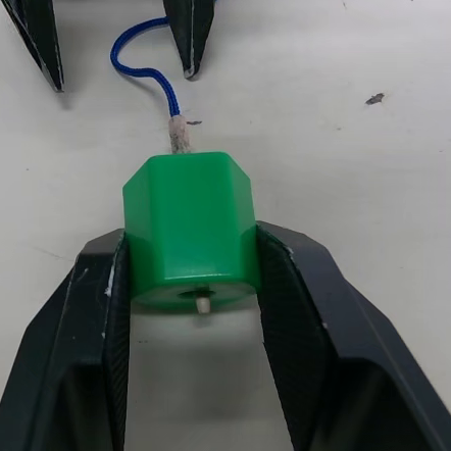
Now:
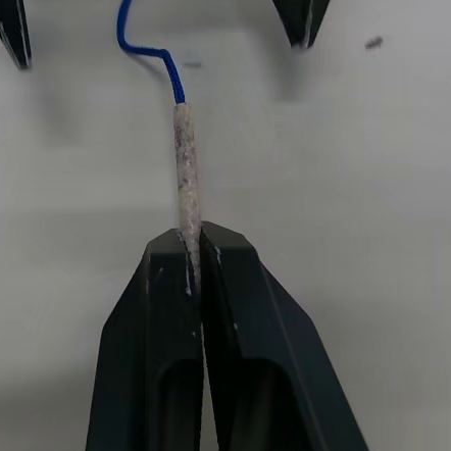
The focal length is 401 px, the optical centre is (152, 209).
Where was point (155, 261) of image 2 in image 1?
on the gripper
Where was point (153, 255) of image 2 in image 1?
on the gripper
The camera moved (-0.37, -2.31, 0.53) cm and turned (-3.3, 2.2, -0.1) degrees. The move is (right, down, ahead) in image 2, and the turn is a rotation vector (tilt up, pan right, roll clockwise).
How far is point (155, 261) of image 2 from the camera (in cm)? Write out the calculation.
Same point in image 1: it moves with the camera, so can't triangulate
Depth ≈ 7.2 cm
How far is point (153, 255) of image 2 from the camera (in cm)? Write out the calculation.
Same point in image 1: it moves with the camera, so can't triangulate
Depth ≈ 7.4 cm
